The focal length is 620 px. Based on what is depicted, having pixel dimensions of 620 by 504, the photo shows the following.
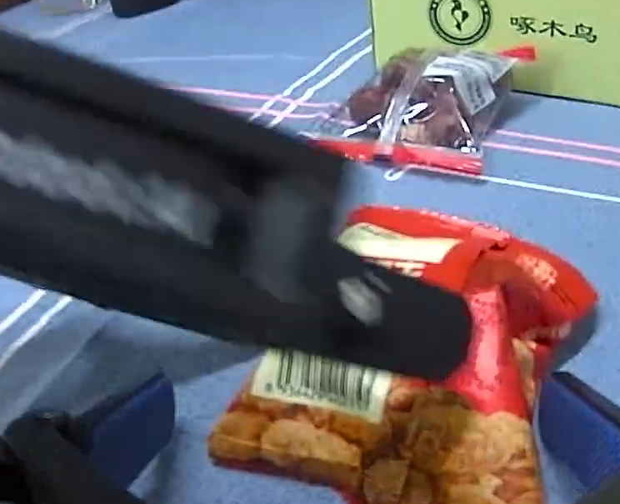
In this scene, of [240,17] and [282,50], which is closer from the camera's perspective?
[282,50]

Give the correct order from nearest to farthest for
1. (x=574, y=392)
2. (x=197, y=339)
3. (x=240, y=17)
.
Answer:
(x=574, y=392) < (x=197, y=339) < (x=240, y=17)

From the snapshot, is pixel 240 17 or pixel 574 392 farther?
pixel 240 17

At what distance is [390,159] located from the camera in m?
0.258

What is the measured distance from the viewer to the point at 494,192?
9.51 inches

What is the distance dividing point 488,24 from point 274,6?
24.3 cm

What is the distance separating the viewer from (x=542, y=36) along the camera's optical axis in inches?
11.59

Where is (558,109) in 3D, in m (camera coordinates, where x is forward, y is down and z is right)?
(0.297, -0.074, 0.128)

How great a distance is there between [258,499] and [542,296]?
0.091 meters

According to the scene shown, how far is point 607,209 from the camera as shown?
0.224m

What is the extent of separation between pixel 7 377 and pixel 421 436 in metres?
0.135

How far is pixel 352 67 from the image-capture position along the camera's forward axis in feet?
1.198

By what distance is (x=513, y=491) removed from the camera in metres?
0.109

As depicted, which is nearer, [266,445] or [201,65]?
[266,445]

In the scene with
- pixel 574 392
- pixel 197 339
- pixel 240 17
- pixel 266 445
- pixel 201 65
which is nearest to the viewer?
pixel 574 392

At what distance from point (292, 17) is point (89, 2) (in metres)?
0.254

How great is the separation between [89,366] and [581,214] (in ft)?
0.609

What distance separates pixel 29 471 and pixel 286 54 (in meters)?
0.355

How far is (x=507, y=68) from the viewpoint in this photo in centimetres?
27.8

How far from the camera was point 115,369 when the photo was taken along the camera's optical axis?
0.604ft

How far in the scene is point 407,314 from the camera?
0.322ft

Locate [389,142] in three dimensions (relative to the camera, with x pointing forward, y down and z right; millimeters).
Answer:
(260, -46, 34)

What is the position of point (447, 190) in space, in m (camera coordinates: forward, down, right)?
(0.245, -0.025, 0.055)
